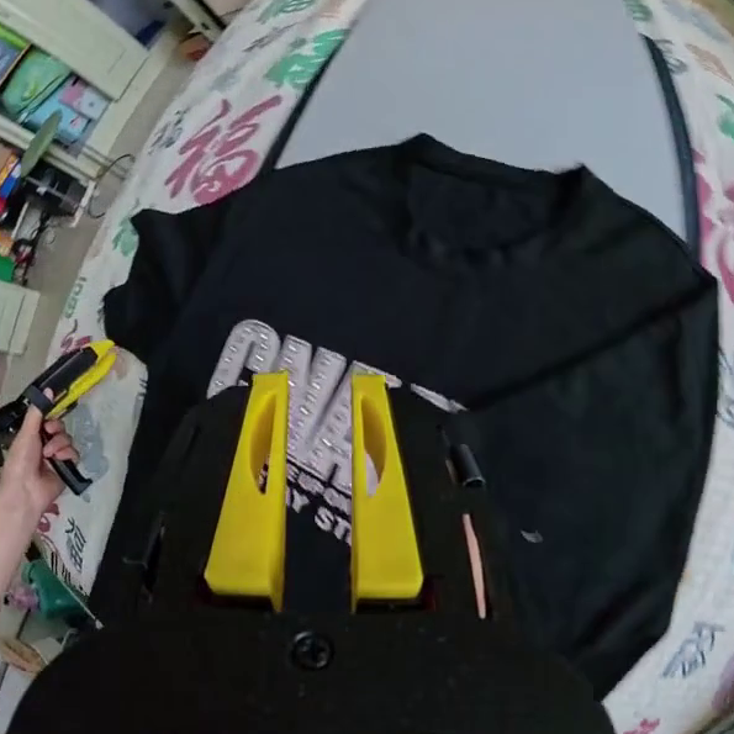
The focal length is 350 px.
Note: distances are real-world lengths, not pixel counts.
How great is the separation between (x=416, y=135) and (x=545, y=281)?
30.7cm

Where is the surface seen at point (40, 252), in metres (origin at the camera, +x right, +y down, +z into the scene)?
(-3.131, -1.215, 2.329)

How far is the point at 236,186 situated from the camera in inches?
24.67

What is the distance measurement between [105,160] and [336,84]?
2970 millimetres

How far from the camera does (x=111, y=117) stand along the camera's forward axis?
2141 millimetres

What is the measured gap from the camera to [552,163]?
417mm

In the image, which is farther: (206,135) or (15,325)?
(15,325)

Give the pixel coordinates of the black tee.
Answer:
(515,326)

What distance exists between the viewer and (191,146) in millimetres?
725

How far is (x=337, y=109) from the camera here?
56.8cm

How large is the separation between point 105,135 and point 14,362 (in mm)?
2260

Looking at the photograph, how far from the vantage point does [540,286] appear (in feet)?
1.245

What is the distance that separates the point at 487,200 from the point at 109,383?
789 millimetres

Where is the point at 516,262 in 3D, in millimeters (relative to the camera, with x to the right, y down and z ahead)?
(181, -126, 395)

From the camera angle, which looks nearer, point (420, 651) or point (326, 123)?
point (420, 651)

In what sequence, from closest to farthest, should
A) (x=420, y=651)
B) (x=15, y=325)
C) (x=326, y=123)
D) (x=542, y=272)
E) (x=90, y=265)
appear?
(x=420, y=651)
(x=542, y=272)
(x=326, y=123)
(x=90, y=265)
(x=15, y=325)

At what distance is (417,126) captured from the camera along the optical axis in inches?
19.61

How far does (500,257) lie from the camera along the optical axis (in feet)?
1.314
